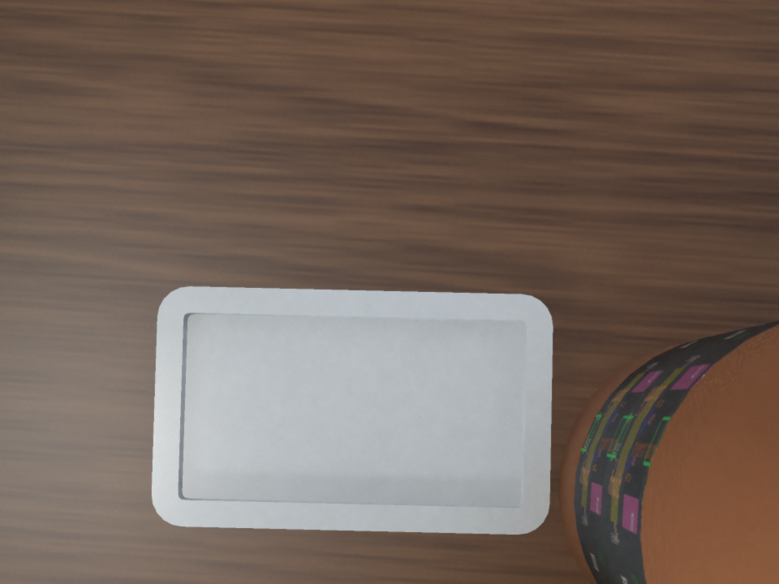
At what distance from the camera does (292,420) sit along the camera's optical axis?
0.446m

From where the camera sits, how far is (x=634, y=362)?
0.436 meters

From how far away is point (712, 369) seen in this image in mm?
297

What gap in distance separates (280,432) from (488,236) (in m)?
0.073

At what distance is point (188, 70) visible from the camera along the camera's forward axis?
17.90 inches

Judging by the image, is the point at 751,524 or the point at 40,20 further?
the point at 40,20

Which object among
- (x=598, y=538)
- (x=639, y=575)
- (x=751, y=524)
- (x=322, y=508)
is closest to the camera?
(x=751, y=524)

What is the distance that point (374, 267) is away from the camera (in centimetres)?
45.1

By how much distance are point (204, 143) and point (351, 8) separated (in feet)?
0.169

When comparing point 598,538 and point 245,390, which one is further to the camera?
point 245,390

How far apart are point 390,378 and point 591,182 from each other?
7.2 centimetres

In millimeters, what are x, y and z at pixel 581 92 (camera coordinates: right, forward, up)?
(49, 454, 51)

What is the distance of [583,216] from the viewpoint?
45.2cm

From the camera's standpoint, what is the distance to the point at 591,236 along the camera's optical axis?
451mm

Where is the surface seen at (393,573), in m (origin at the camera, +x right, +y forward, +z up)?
(0.001, 0.446, -0.071)

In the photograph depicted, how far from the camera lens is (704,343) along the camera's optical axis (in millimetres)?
357

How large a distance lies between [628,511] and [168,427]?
0.157 m
